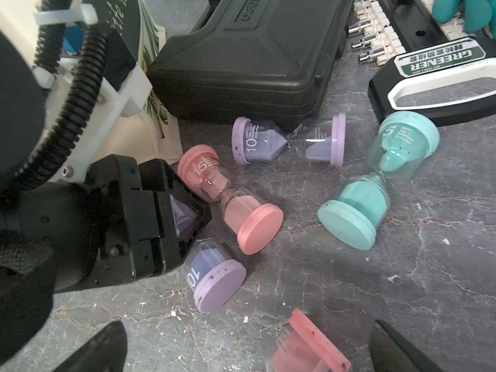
**Viewed from the camera, which direction does the teal hourglass at (x=376, y=180) move if it trades places with the pink hourglass at (x=233, y=203): right or left? Answer in JSON.**
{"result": "left"}

**After the wrist spins the camera half a turn around its viewing axis, where would the pink hourglass at (x=233, y=203) be relative to the teal hourglass at (x=376, y=180): left or right? Answer in JSON.**
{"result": "right"}

